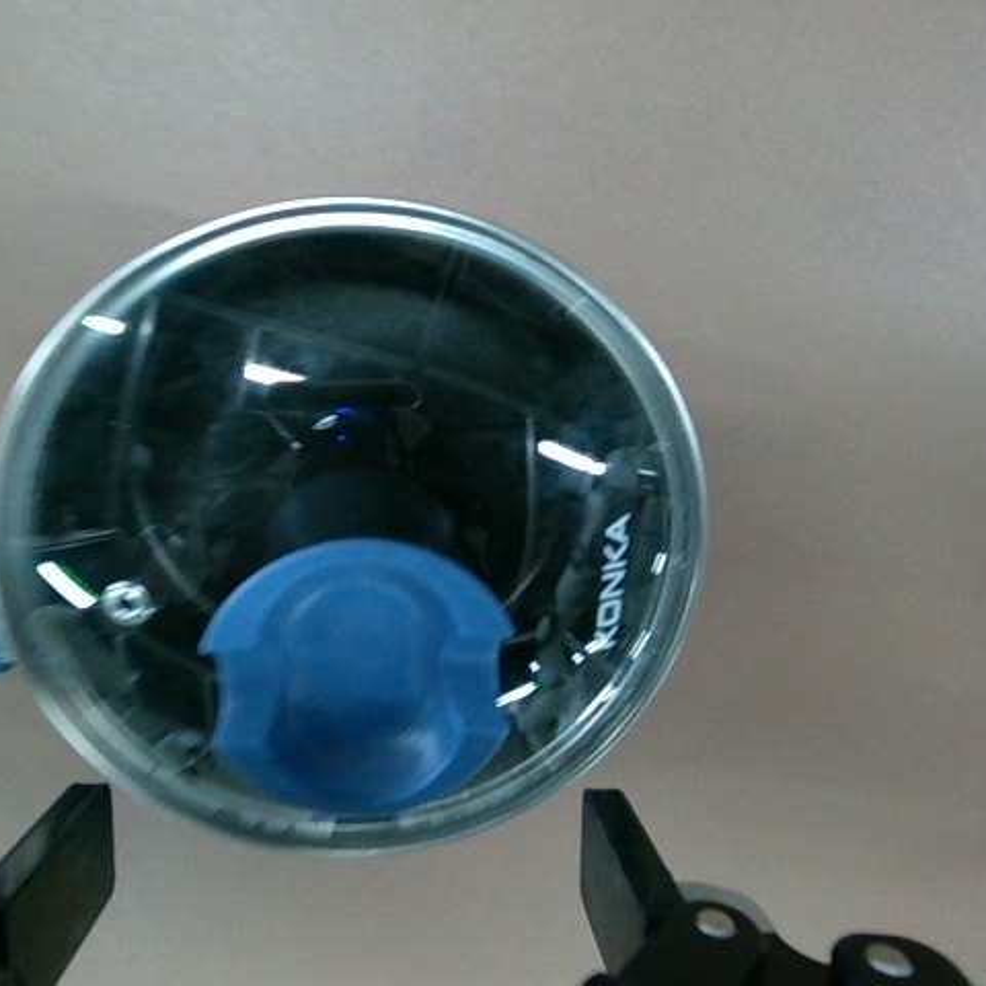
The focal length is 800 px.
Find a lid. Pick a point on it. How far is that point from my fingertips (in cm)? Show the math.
Where the fingertips would meet: pixel (350, 803), depth ≈ 16.4 cm
Lid: pixel (346, 487), depth ≈ 18.6 cm
Ahead = object depth − fingertip depth = 18.6 − 16.4 = 2.2 cm
Right of the fingertips ≈ -0.2 cm
Down from the fingertips ≈ -6.6 cm
Straight-line distance = √(ahead² + right² + down²) = √(2.2² + (-0.2)² + (-6.6)²) = 7.0 cm
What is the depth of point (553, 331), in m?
0.193
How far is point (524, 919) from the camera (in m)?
0.363
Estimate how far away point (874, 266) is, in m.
0.271
